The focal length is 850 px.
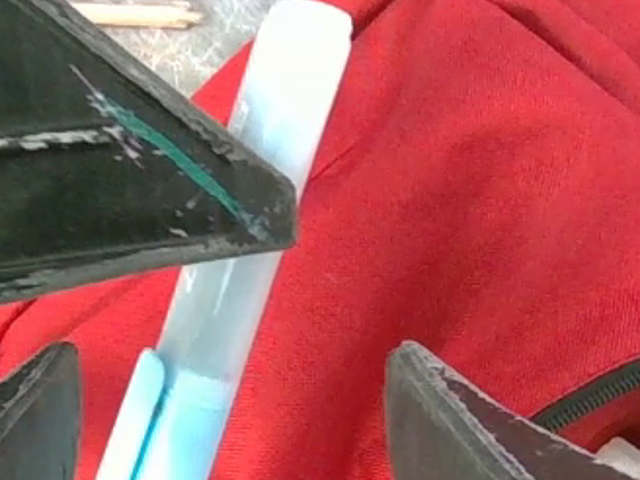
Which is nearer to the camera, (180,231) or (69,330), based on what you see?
(180,231)

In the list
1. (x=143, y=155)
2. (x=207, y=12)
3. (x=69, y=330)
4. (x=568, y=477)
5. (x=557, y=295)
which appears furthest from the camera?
(x=207, y=12)

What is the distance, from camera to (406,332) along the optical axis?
252 millimetres

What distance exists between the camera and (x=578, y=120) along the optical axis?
10.06 inches

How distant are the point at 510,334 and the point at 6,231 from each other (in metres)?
0.16

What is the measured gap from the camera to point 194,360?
15.7cm

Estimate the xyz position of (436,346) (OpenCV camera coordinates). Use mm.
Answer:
(33, 31, 249)

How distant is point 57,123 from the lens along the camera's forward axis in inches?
5.16

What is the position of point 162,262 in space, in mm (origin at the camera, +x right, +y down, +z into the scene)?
(-27, 4, 141)

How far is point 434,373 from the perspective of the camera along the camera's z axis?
0.408ft

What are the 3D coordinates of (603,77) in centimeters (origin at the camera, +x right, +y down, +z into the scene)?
(9.2, -5.3, 28.7)

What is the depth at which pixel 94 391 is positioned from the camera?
0.911ft

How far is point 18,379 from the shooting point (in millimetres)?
117

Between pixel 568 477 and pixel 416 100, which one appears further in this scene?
pixel 416 100

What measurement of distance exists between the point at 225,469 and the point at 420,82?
0.13 metres

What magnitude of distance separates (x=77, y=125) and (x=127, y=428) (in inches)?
2.45

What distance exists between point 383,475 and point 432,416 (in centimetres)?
15.3

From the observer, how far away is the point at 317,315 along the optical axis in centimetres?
24.8

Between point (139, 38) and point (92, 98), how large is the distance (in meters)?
0.36

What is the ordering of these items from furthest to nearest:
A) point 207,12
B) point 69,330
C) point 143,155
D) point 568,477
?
point 207,12 → point 69,330 → point 143,155 → point 568,477

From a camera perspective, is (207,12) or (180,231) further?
(207,12)

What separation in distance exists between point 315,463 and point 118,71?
154 millimetres

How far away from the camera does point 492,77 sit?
0.866 ft
